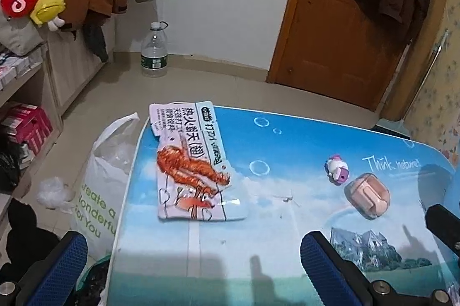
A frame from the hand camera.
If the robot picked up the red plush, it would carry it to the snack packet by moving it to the right in the frame.
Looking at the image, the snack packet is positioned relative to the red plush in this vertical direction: down.
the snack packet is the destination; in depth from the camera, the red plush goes closer
